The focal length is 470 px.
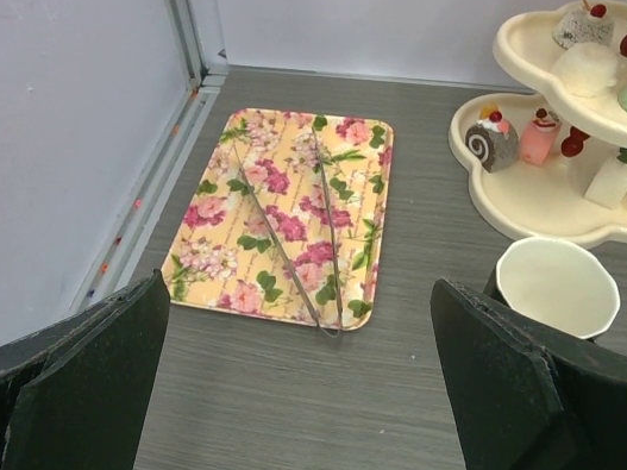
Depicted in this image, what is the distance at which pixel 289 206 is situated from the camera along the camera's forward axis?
52.5 cm

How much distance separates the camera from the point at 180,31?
0.678 m

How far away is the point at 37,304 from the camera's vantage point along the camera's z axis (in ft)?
1.511

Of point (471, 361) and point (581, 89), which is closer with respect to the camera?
point (471, 361)

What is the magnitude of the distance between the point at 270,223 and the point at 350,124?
18.6 cm

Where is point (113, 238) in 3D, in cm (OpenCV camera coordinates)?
(-23.5, 0.4, 54.8)

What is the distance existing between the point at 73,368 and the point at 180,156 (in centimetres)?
53.7

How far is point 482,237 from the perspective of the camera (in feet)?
1.635

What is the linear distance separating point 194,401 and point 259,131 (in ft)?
1.132

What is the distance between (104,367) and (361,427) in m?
0.323

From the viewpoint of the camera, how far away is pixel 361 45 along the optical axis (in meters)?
0.670

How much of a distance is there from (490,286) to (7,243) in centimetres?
41.4

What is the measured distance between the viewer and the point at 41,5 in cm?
42.4

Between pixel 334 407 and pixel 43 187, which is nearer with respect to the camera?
pixel 334 407

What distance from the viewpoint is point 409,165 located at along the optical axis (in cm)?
56.7

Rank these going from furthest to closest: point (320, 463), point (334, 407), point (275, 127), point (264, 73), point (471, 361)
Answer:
1. point (264, 73)
2. point (275, 127)
3. point (334, 407)
4. point (320, 463)
5. point (471, 361)

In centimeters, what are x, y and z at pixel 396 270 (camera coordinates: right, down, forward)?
(8.5, 3.6, 47.6)

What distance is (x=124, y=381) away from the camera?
114mm

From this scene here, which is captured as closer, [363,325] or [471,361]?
[471,361]

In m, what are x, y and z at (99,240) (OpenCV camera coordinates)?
(-0.251, 0.007, 0.545)

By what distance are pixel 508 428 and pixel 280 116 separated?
56.3 centimetres

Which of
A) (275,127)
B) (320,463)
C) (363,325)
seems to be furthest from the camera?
(275,127)

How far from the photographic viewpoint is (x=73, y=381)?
0.088 meters
